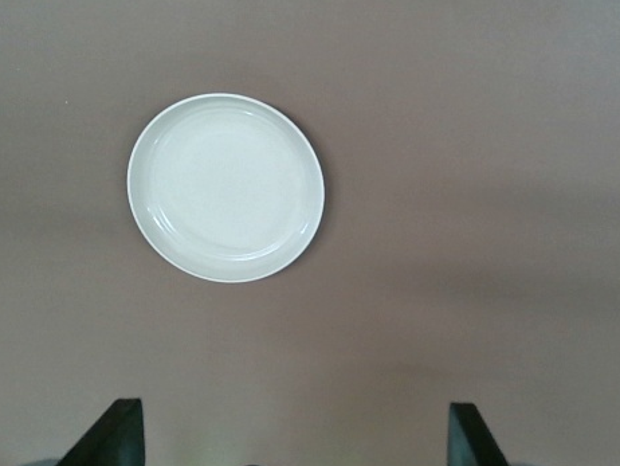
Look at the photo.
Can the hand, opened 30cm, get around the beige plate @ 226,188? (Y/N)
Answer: Y
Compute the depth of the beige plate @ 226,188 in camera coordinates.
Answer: Approximately 547mm.
